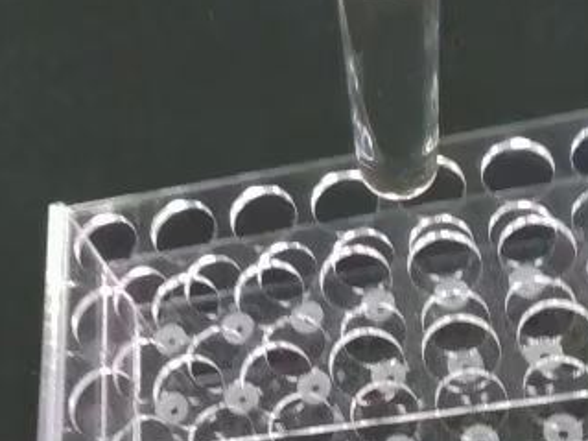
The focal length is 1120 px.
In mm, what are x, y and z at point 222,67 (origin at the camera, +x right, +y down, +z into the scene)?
(-28, -61, 445)

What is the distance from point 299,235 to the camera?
390 mm

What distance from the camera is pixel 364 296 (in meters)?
0.38

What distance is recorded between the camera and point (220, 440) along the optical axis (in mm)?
359

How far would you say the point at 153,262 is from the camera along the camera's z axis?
38.6 centimetres

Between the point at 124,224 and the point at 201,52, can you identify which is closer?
the point at 124,224

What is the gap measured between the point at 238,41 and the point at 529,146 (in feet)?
0.41

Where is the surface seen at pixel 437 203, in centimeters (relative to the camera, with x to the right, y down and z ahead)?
(4.9, -0.6, 39.4)

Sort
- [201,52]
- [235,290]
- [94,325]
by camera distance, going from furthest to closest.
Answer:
1. [201,52]
2. [235,290]
3. [94,325]

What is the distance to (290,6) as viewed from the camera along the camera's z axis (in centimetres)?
45.5

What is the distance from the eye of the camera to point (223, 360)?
374 mm

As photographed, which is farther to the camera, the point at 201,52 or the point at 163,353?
the point at 201,52

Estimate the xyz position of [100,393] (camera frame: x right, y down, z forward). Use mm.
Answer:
(-57, 51, 333)

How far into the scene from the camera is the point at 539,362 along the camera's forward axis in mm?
359

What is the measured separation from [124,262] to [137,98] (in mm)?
87

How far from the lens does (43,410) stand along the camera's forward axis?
0.981 feet

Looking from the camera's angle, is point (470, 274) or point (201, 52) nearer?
point (470, 274)

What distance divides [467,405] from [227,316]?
0.08 meters

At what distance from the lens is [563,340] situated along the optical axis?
1.190 ft

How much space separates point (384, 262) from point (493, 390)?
54mm

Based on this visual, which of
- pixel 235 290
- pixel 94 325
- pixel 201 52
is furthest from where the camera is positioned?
pixel 201 52

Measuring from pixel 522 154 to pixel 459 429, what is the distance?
0.10 meters

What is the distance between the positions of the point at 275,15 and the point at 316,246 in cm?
11.4
